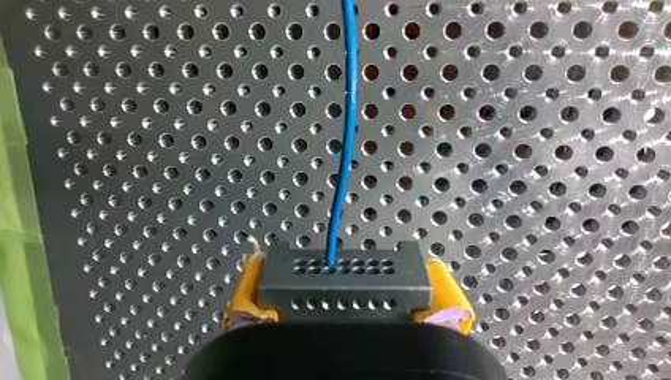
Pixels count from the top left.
### what depth is the tabletop seen at x=513, y=159 at
Give it in cm. Return JSON.
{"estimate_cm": 25.4}

### Is pixel x=458, y=195 out past 10 cm from the camera? Return JSON.
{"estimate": true}

### Which one is deeper in the image, pixel x=178, y=121 or pixel x=398, y=24? Return JSON.
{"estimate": "pixel x=178, y=121"}

### What's the distance to pixel x=200, y=18 from the camera position (cm)? Return JSON.
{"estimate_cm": 25.3}

### How much farther into the scene does pixel x=67, y=257 lie than pixel x=358, y=116 (cm)? Return JSON.
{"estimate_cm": 6.5}

### i need the depth for pixel x=617, y=108
Give it in cm. Return JSON.
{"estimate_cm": 23.8}

